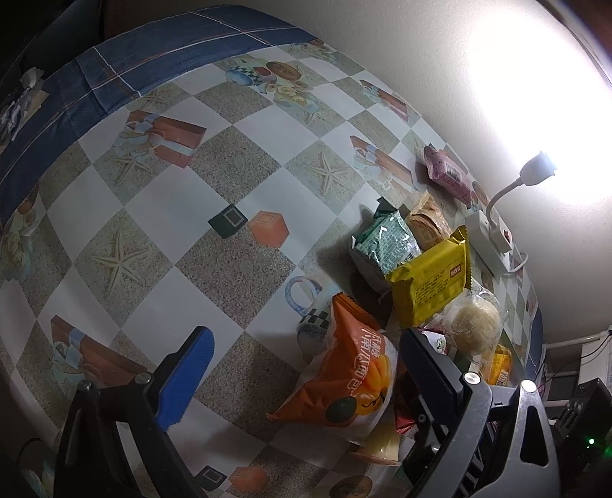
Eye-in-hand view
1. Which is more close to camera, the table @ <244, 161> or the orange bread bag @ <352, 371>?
The orange bread bag is closer to the camera.
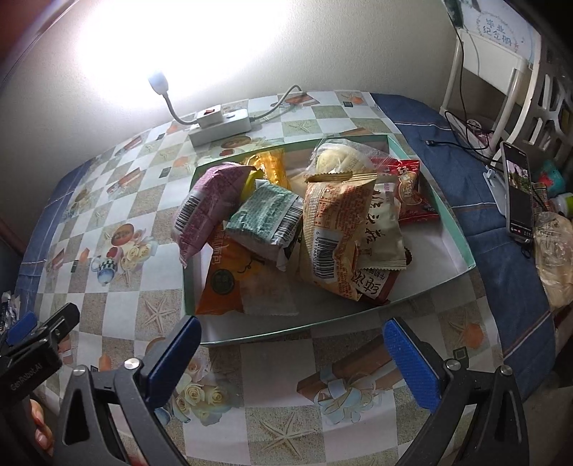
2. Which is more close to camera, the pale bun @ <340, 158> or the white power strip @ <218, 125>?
The pale bun is closer to the camera.
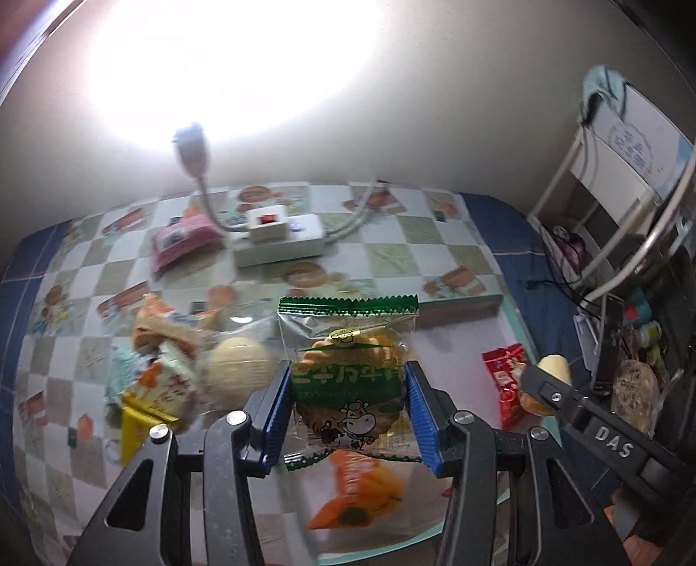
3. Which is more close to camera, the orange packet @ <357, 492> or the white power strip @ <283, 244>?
The orange packet is closer to the camera.
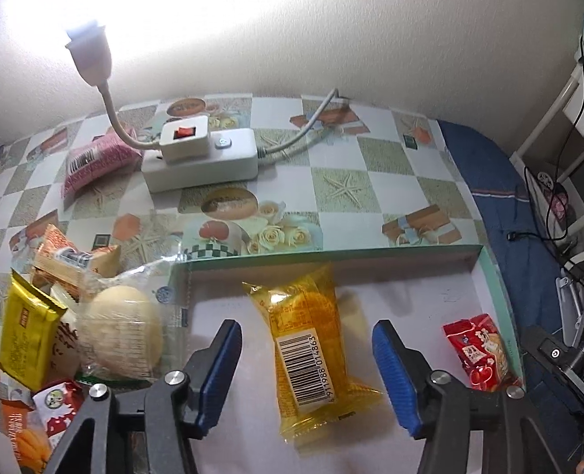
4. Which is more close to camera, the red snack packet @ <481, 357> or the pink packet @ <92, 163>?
The red snack packet is closer to the camera.
